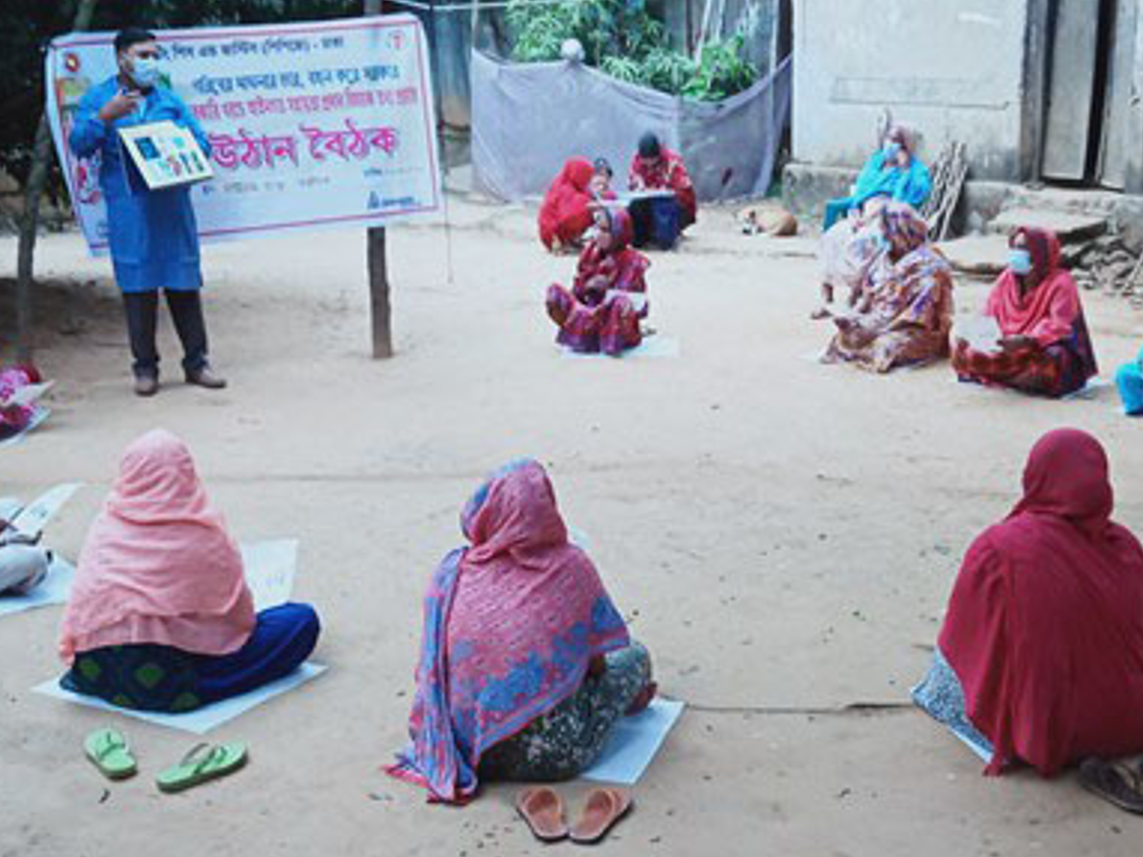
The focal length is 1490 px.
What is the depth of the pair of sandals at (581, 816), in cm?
384.0
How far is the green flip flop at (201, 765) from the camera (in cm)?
415.2
